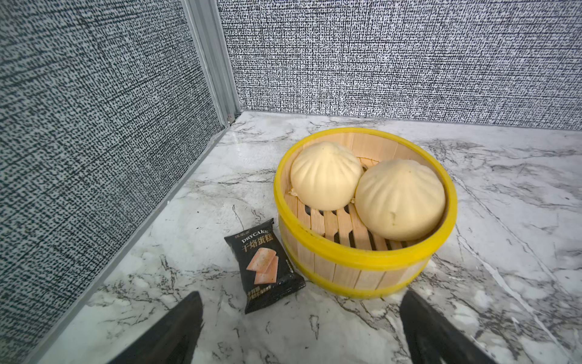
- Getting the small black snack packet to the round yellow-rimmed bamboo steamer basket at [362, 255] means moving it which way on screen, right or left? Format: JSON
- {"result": "right"}
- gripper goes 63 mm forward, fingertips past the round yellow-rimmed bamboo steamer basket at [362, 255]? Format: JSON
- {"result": true}
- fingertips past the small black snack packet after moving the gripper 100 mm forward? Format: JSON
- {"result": true}
